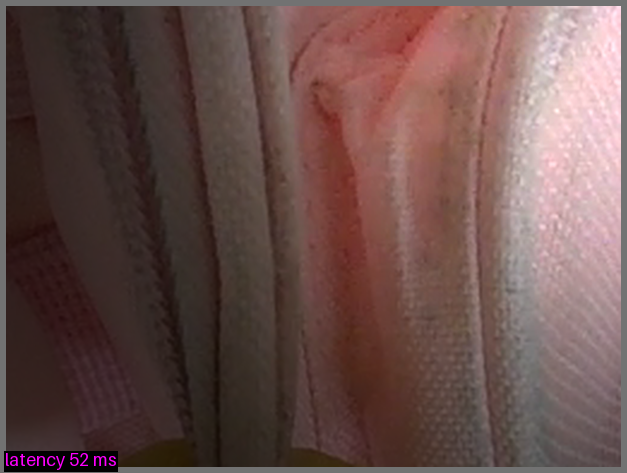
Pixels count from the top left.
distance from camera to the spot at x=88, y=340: 11.2 centimetres
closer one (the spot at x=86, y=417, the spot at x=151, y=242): the spot at x=151, y=242
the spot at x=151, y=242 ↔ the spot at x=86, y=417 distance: 4.1 centimetres
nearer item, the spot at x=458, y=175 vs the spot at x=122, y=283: the spot at x=122, y=283
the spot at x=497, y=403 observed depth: 11.3 centimetres
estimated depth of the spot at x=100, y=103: 7.9 centimetres
